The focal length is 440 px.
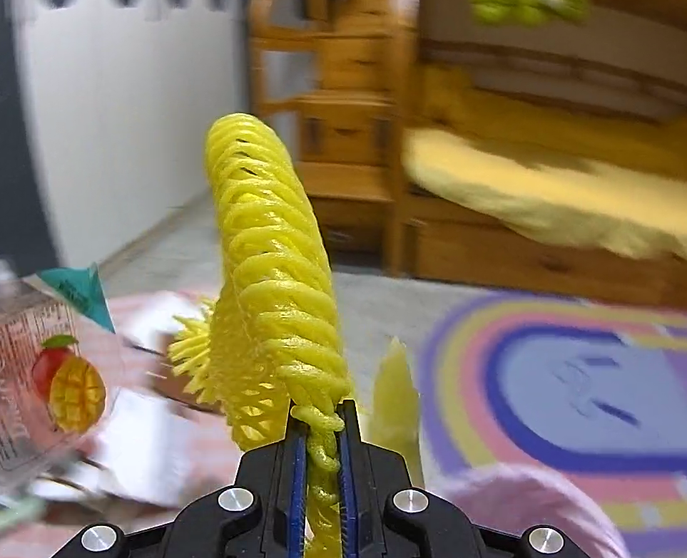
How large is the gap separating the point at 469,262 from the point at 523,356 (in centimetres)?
39.2

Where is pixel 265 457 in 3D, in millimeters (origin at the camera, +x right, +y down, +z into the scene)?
(-17, 40, 92)

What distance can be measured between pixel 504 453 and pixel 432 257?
726 mm

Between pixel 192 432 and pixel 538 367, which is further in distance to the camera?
pixel 538 367

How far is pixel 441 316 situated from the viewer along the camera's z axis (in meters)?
1.25

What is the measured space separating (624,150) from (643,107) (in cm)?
62.7

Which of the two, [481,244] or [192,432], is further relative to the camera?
[481,244]

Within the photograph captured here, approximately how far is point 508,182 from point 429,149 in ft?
0.96

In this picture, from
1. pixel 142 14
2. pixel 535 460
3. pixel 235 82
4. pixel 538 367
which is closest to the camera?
pixel 535 460

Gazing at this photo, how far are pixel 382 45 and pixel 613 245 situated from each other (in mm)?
1278

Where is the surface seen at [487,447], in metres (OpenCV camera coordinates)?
(0.299, 0.341, 0.821)

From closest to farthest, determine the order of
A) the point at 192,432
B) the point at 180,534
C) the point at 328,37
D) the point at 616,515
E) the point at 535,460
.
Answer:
the point at 180,534, the point at 192,432, the point at 616,515, the point at 535,460, the point at 328,37

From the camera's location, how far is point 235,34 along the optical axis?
2196mm

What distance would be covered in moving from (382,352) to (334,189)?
23.99 inches

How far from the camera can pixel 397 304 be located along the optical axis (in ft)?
4.32

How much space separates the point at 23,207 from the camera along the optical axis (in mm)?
1084

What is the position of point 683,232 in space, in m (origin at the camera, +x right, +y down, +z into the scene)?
(1.113, -0.171, 1.116)

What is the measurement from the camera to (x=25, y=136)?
1039 mm

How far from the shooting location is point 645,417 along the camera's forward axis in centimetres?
84.8

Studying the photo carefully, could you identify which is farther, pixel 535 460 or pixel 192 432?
pixel 535 460

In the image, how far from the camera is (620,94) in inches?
83.53

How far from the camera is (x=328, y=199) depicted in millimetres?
1505

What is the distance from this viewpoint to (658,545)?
552 mm
